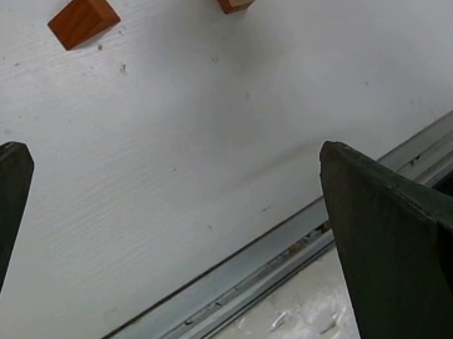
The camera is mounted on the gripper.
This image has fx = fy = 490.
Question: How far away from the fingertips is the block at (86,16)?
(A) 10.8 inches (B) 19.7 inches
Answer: (A)

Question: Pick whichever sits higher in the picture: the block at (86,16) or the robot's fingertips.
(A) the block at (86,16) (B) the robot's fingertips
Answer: (A)

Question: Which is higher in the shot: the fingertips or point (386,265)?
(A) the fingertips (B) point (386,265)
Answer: (A)

